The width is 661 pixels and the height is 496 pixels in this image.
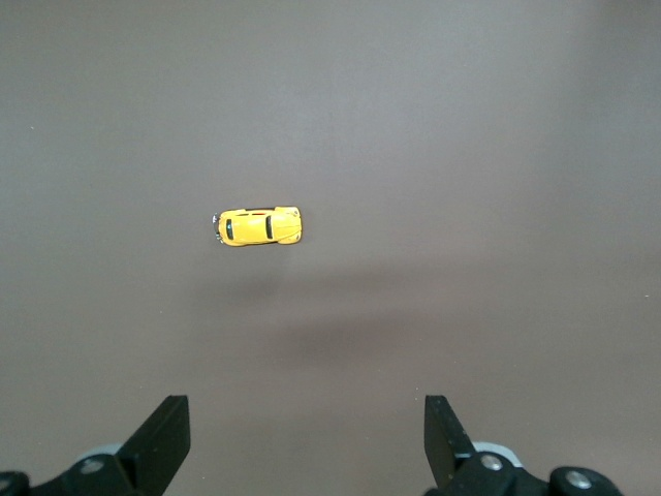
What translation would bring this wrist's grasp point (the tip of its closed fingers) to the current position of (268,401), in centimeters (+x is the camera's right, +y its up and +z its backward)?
(-8.4, -15.1, -40.9)

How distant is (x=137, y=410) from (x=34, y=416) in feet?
0.491

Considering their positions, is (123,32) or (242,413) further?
(242,413)

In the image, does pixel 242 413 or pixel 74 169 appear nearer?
pixel 74 169

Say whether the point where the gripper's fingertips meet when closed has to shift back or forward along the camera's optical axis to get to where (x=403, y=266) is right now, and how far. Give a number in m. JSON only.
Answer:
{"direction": "forward", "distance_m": 0.373}

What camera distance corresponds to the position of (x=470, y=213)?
20.65 inches

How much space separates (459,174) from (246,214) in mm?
277

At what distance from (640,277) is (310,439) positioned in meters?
0.514

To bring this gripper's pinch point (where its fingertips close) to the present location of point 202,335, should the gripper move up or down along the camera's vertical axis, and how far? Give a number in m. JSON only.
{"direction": "down", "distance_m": 0.053}

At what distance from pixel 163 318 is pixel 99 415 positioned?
18.1cm

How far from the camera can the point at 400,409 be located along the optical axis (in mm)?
574

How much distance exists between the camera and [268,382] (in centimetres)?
56.8

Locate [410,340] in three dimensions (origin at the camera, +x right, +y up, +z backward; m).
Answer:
(0.107, -0.122, -0.556)

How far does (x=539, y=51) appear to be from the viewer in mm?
488

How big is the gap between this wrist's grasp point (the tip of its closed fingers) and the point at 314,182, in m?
0.385

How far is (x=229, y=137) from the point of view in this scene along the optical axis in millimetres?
507

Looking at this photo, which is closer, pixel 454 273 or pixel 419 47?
pixel 419 47

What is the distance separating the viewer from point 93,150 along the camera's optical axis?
50.8 centimetres

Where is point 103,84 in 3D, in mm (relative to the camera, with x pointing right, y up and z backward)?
(-286, 210, -494)

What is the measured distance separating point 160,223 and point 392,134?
0.324m

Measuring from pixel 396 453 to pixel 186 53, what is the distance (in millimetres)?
613

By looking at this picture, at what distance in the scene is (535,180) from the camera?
0.517 meters

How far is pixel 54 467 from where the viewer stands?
58.8cm

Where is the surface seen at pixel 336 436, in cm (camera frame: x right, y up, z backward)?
(0.4, -26.8, -58.2)

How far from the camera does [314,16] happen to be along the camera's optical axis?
0.481 m
